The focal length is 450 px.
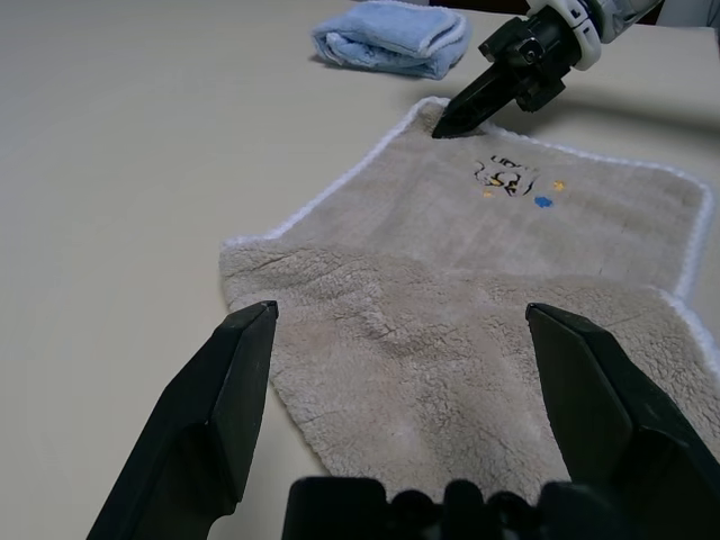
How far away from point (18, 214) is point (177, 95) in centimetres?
21.7

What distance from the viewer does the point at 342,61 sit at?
0.500 meters

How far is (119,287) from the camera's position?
26.7 centimetres

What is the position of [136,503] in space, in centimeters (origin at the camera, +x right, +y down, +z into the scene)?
(-3.1, 3.2, 6.0)

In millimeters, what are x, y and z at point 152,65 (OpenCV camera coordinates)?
(-259, -258, 546)

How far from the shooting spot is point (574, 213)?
30.8cm

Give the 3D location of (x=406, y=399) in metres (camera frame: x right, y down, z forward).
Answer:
(0.021, 0.059, 0.203)

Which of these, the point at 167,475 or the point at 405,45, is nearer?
the point at 167,475

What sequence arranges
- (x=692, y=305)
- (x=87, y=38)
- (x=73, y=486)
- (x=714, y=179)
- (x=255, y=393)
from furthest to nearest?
(x=87, y=38) > (x=714, y=179) > (x=692, y=305) > (x=73, y=486) > (x=255, y=393)

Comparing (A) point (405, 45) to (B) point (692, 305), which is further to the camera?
(A) point (405, 45)

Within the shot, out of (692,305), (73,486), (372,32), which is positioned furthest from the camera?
(372,32)

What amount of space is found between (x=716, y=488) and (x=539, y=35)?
34.2cm

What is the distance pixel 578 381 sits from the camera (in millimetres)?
91

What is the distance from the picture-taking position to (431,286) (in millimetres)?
242

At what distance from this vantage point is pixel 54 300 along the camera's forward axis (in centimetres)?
26.1

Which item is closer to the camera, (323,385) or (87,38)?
(323,385)

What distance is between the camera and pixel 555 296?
0.238 meters

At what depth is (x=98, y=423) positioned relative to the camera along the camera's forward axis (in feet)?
0.660

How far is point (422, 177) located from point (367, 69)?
24.1cm

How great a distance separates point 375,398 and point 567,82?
0.422 metres

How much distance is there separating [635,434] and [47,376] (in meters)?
0.256

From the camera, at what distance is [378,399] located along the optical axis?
205mm

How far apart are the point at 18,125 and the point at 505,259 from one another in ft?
1.582
